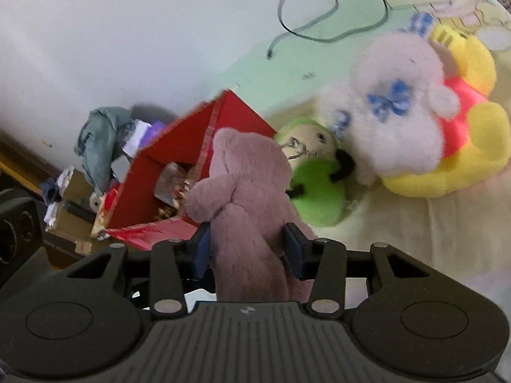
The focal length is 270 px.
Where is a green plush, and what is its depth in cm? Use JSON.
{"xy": [317, 189], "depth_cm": 24.7}
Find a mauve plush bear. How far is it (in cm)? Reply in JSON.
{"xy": [245, 192], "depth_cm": 14.2}
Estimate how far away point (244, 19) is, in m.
0.632
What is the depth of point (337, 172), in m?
0.244
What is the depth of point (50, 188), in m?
1.139
